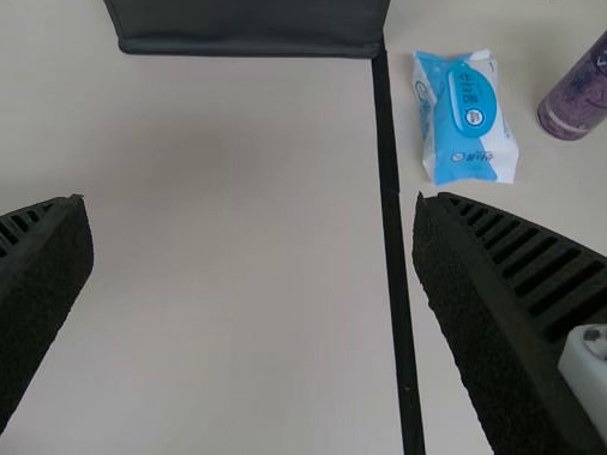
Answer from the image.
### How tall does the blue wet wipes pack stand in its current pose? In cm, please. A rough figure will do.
6 cm.

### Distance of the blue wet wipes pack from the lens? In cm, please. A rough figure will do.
44 cm.

